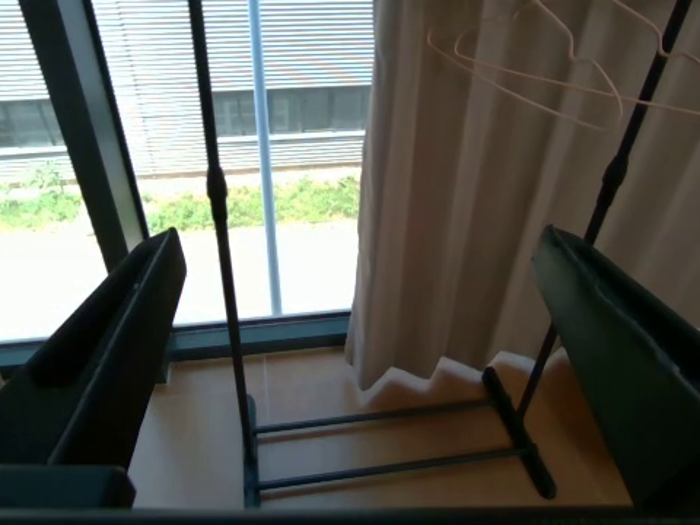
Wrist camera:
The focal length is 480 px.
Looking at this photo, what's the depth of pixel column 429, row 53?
Approximately 0.96 m.
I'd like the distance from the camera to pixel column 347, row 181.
Approximately 1.35 m.
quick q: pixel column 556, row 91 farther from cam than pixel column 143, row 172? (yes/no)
No.
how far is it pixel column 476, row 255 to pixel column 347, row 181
Approximately 0.41 m.
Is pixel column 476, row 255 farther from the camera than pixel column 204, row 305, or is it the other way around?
Pixel column 204, row 305.
